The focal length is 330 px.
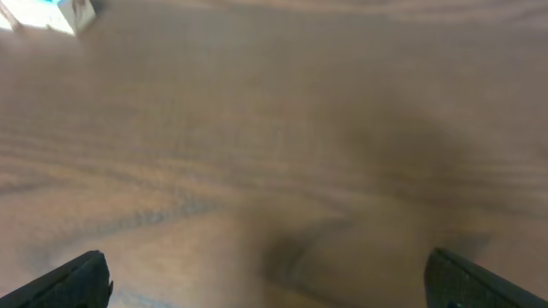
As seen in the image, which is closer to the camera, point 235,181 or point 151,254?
point 151,254

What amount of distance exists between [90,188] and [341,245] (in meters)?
0.160

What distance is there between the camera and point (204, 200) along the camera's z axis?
0.201 meters

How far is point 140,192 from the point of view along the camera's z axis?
0.663 feet

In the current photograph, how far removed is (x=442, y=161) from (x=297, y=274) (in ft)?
0.392

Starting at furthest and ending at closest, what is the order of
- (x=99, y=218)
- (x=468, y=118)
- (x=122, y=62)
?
(x=122, y=62) > (x=468, y=118) > (x=99, y=218)

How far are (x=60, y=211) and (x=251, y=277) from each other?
0.125 m

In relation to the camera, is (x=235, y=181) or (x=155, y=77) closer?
(x=235, y=181)

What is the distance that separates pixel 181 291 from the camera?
0.176 m

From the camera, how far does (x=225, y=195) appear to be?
0.202 meters

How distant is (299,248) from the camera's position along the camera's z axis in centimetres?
18.8

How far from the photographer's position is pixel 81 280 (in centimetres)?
8.4

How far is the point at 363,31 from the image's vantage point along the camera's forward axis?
0.273 m

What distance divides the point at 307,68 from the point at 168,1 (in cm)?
14.5

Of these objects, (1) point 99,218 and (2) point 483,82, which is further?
(2) point 483,82

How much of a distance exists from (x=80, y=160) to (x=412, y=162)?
0.720ft

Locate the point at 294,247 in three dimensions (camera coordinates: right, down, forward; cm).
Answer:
(1.2, 5.4, 18.8)

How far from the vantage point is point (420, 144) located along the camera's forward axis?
0.727 ft

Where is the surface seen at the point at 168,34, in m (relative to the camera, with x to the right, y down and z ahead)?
(-0.088, -0.100, 0.269)

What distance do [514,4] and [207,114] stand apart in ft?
0.924

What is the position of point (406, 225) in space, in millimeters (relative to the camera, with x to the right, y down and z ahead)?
(78, 42, 195)

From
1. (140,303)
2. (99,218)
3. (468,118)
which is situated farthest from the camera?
(468,118)

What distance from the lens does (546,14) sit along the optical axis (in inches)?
11.17
